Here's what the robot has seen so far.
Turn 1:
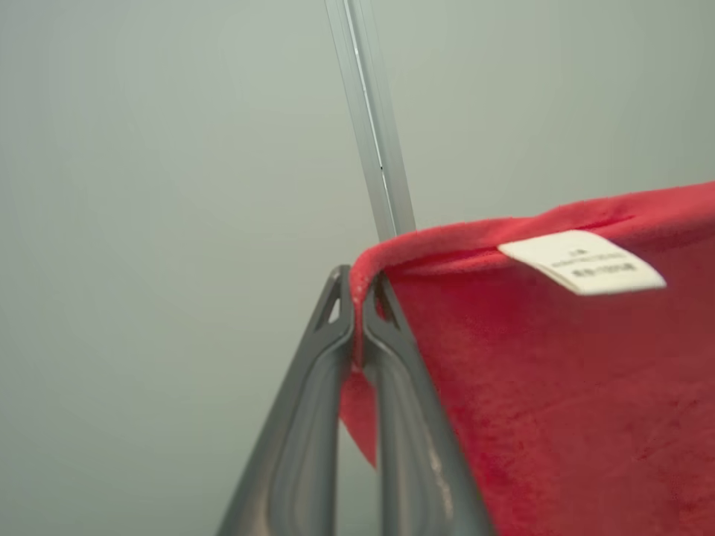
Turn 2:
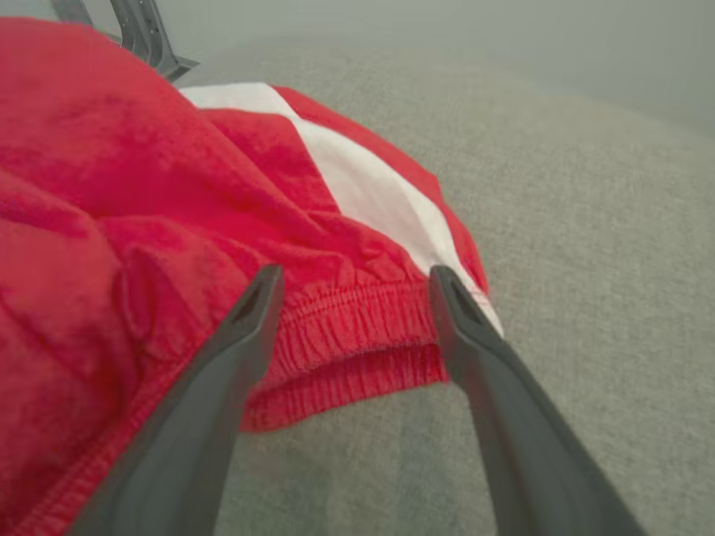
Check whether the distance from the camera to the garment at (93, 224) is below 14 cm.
yes
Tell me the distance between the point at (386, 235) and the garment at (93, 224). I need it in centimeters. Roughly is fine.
Estimated: 8 cm.
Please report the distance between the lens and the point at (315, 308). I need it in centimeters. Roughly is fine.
10 cm from the camera.
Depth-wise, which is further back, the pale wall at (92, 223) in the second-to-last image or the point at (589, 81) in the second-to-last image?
The point at (589, 81) in the second-to-last image.
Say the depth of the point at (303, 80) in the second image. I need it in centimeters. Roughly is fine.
It's roughly 23 cm from the lens.
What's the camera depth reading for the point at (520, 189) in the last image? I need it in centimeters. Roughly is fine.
18 cm or so.
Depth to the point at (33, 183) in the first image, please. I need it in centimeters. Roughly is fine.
That's 51 cm.
